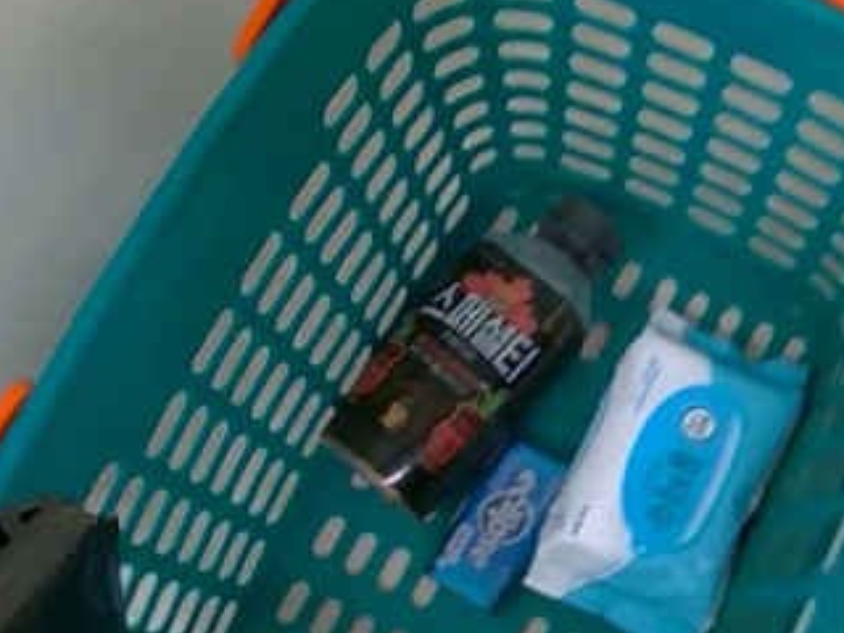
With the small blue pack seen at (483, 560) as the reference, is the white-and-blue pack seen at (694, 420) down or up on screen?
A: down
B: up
B
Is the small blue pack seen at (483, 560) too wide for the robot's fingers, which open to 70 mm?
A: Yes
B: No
B
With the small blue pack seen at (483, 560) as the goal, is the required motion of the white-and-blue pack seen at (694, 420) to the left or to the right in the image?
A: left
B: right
A
